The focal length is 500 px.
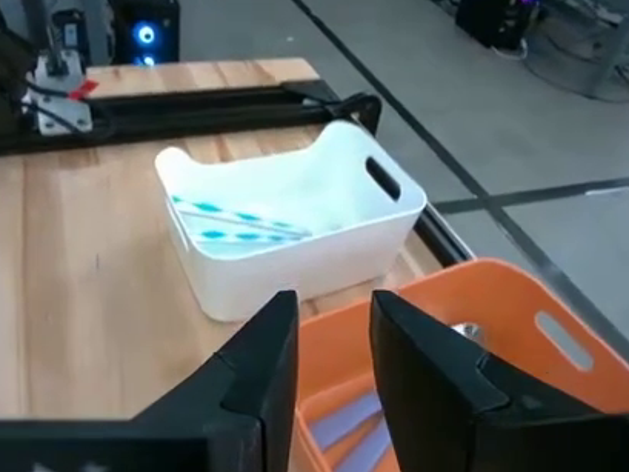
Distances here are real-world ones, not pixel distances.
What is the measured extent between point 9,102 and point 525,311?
1.620 ft

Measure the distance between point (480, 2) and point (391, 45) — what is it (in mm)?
713

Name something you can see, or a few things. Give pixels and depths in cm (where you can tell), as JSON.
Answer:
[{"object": "white bin", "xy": [286, 220], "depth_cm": 47.5}, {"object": "orange bin", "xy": [500, 345]}]

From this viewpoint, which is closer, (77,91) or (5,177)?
(5,177)

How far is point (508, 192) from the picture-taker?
207.4cm

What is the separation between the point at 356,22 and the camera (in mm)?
3255

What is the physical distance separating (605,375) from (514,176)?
2.01 m

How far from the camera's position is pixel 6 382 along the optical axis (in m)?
0.32

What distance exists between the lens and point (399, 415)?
0.291 ft

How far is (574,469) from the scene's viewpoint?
4.5cm

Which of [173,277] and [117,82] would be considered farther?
[117,82]

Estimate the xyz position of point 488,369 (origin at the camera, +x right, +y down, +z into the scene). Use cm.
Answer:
(2.5, 1.9, 7.2)

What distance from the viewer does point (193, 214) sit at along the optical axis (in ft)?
1.38

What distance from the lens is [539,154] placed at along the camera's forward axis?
234.3 centimetres

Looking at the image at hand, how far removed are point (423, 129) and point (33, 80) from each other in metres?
2.03

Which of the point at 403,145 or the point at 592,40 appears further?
the point at 592,40

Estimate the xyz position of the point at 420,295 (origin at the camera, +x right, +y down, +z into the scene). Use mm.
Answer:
(73, 41, 349)

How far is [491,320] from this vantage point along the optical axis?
38.4cm
